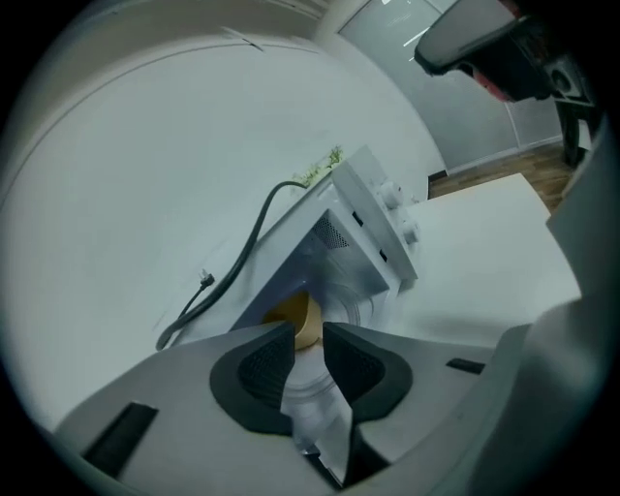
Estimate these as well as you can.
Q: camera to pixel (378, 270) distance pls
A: 8.8 in
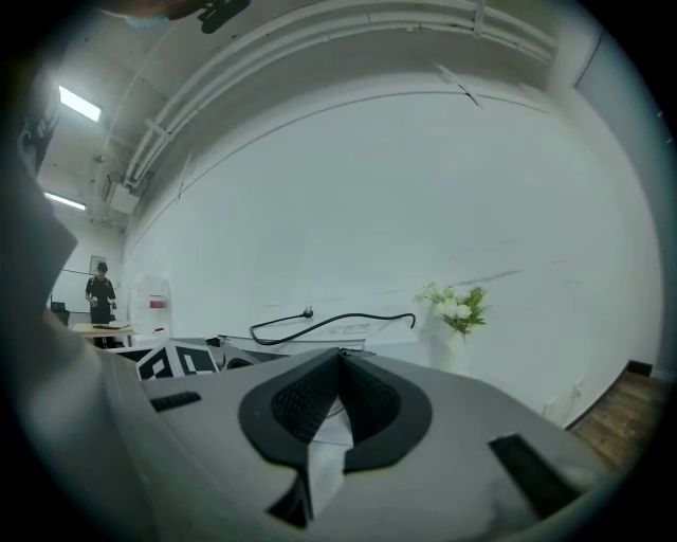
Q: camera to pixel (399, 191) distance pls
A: 23.6 in
